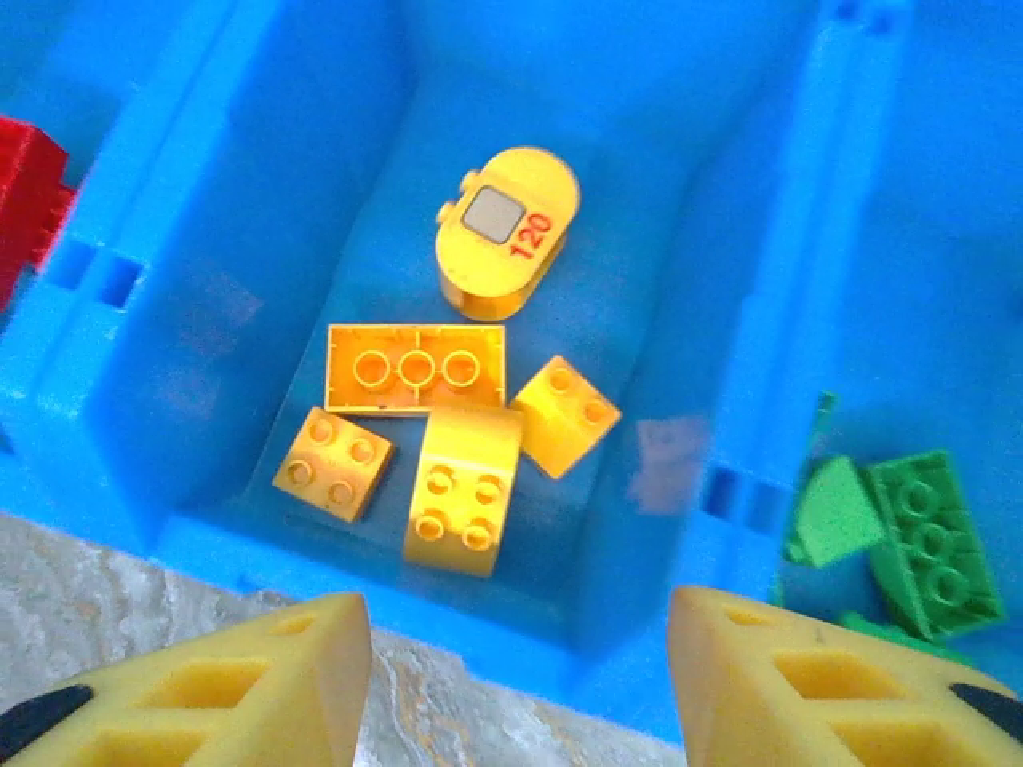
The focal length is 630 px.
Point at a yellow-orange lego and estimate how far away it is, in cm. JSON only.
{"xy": [502, 232], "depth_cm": 22.7}
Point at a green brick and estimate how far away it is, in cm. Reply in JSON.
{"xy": [929, 568], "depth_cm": 22.9}
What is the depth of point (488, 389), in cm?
22.6
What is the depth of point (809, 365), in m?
0.145
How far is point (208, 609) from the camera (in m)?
0.231
